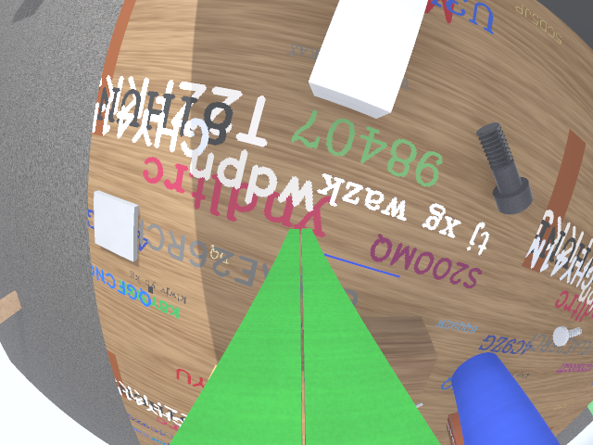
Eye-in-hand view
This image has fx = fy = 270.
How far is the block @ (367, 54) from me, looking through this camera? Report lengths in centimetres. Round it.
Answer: 9 cm
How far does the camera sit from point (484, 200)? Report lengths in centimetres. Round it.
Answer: 14 cm
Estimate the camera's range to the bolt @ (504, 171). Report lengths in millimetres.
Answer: 115 mm
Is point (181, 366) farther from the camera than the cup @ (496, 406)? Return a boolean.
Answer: True
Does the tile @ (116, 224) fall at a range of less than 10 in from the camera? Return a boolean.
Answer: True
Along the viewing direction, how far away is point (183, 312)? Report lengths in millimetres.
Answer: 194 mm
